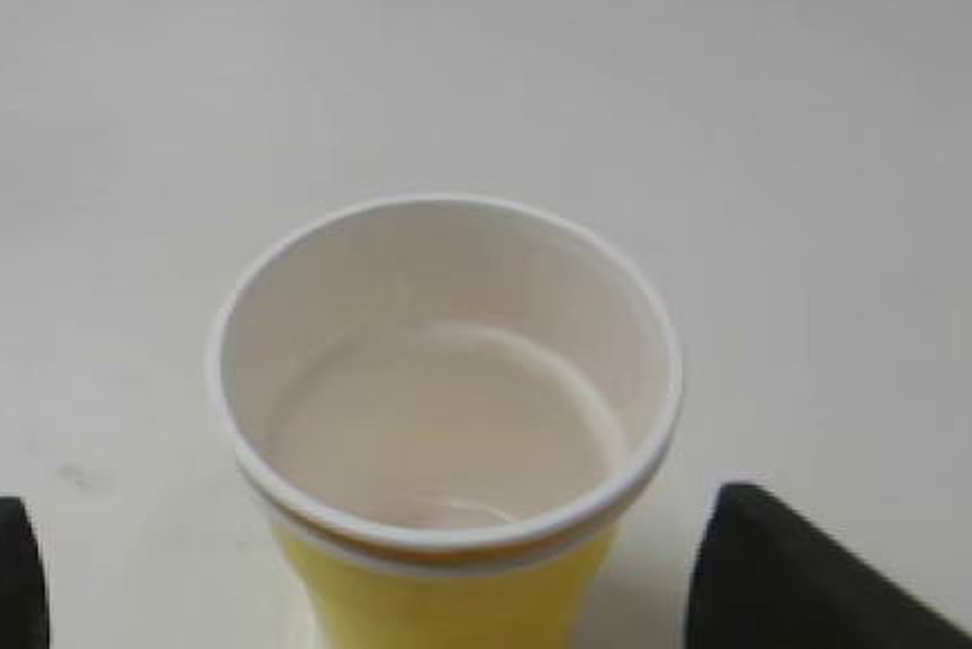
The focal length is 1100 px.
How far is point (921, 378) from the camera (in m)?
0.263
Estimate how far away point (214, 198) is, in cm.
31.8
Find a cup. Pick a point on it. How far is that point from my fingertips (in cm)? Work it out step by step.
Where the fingertips would meet: pixel (373, 587), depth ≈ 12.1 cm
Cup: pixel (447, 373), depth ≈ 20.2 cm
Ahead = object depth - fingertip depth = 20.2 - 12.1 = 8.1 cm
Right of the fingertips ≈ 1.3 cm
Down from the fingertips ≈ -2.2 cm
Total distance = √(ahead² + right² + down²) = √(8.1² + 1.3² + (-2.2)²) = 8.5 cm
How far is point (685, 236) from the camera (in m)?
0.300
